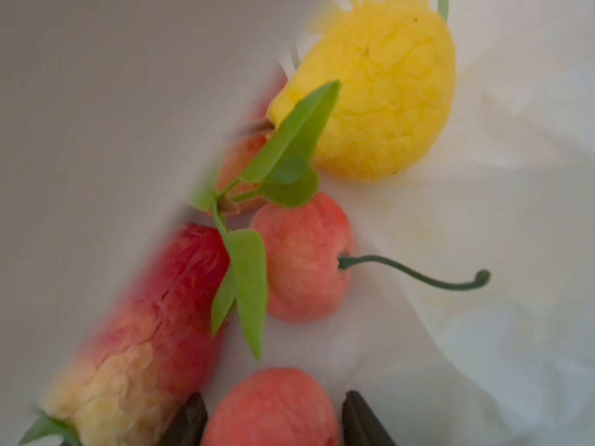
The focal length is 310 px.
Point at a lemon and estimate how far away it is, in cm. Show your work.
Location: (387, 49)
Endpoints: (316, 45), (438, 136)
Apparent size = √((438 − 316)² + (136 − 45)²) = 152 px
Actual size ≈ 5.1 cm
Depth = focal length × actual size ÷ apparent size = 310 × 5.1 ÷ 152 = 10.4 cm
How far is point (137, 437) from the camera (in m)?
0.085
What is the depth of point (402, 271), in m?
0.110
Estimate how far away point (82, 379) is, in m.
0.090
